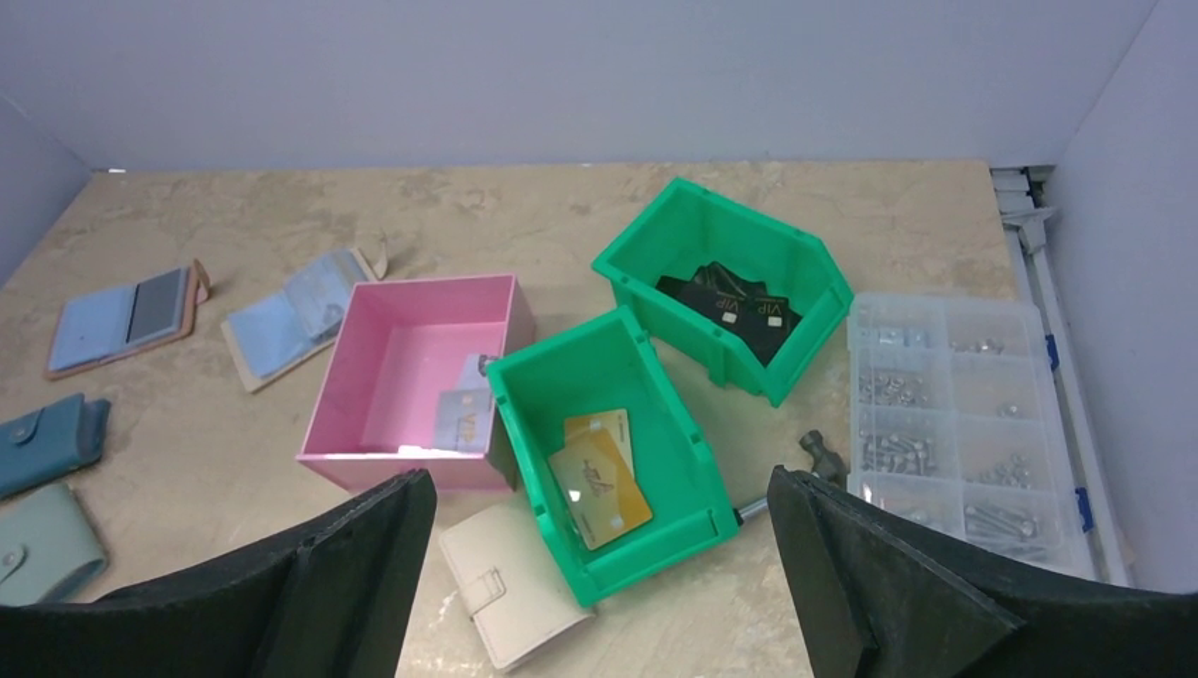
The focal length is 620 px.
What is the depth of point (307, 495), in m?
0.522
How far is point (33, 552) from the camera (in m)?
0.505
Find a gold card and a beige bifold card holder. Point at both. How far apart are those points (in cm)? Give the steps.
Gold card: at (605, 500), depth ≈ 47.5 cm
Beige bifold card holder: at (517, 599), depth ≈ 42.0 cm
Difference in the image plane ≈ 8.1 cm
Depth difference = 47.5 - 42.0 = 5.5 cm
Straight-line distance = √(difference in the image plane² + depth difference²) = √(8.1² + 5.5²) = 9.8 cm
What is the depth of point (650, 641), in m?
0.421
